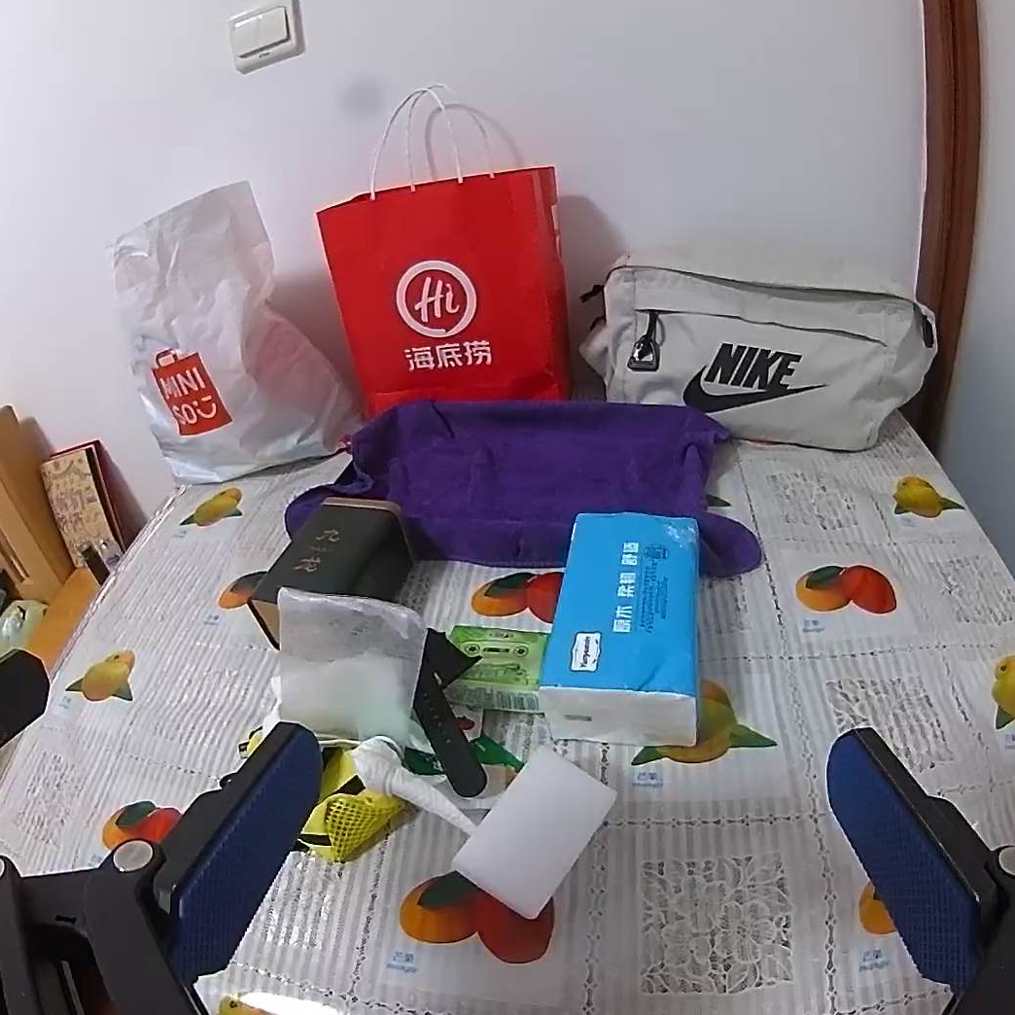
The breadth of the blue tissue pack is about 85 millimeters.
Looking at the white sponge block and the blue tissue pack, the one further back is the blue tissue pack.
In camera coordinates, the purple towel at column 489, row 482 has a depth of 566 millimeters.
